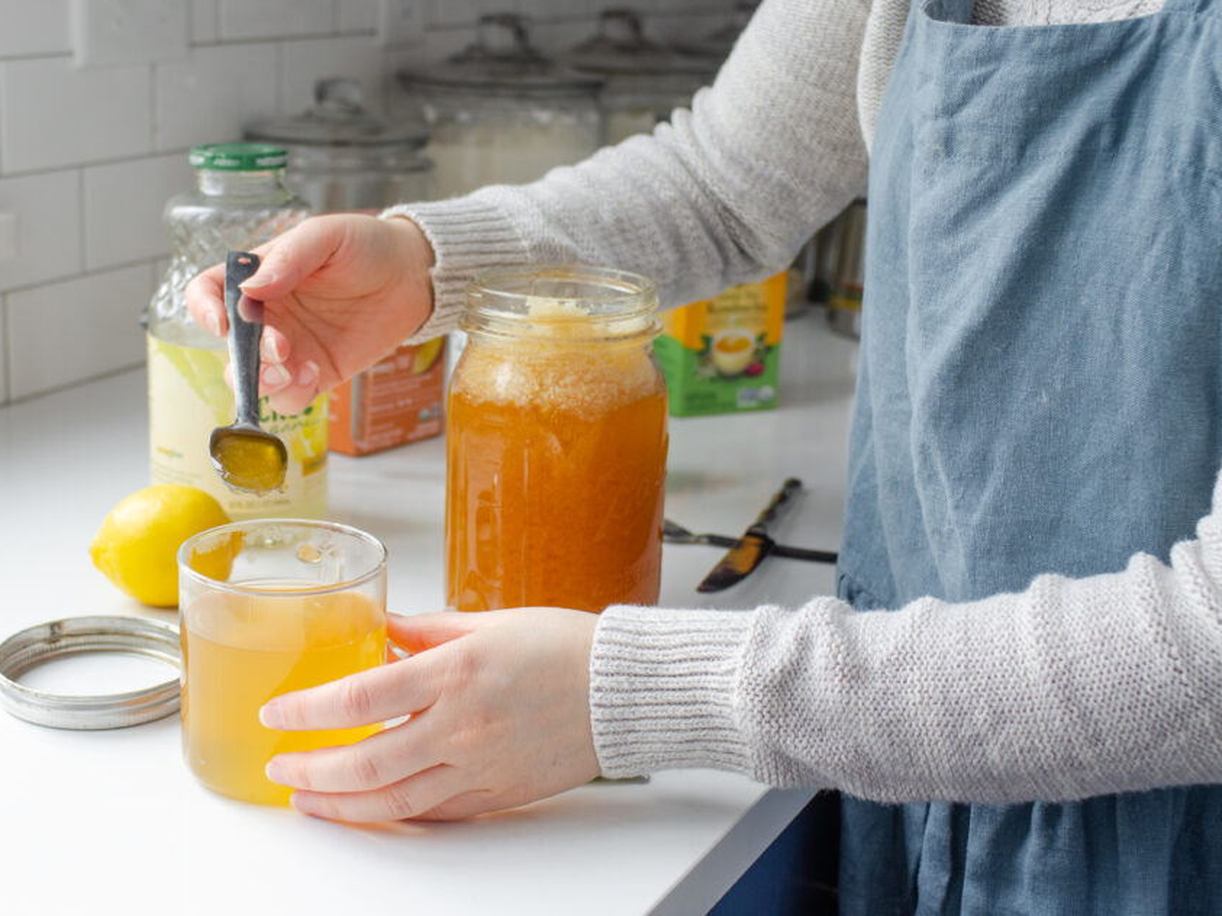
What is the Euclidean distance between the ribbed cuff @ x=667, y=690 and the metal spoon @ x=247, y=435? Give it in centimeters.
26.6

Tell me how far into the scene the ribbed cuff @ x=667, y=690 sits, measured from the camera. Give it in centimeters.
97.1

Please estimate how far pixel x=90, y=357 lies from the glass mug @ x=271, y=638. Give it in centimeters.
64.9

